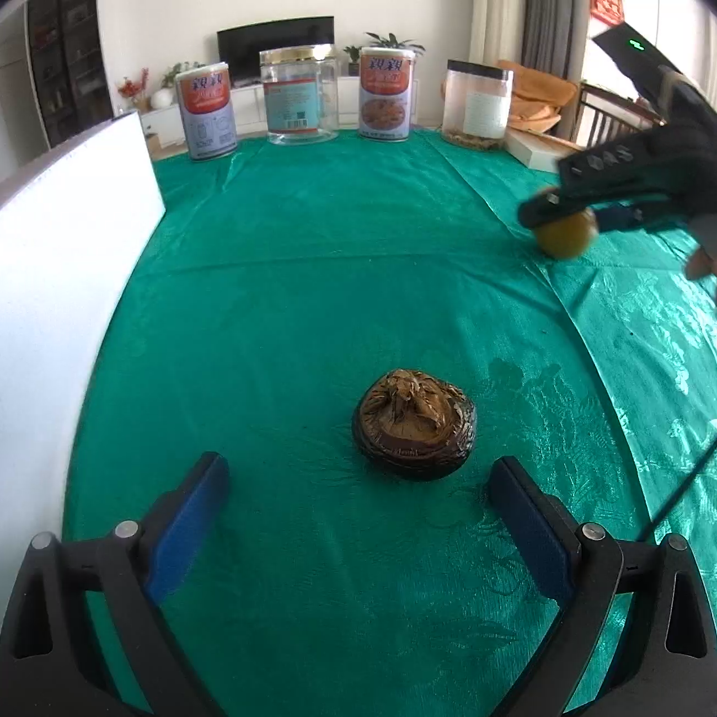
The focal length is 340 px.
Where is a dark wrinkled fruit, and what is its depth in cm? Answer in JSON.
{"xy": [414, 424], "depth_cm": 10.1}
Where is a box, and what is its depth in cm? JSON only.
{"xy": [540, 150], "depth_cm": 30.2}
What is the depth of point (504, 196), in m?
0.253
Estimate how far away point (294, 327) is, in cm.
15.6
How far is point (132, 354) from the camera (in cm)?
14.6
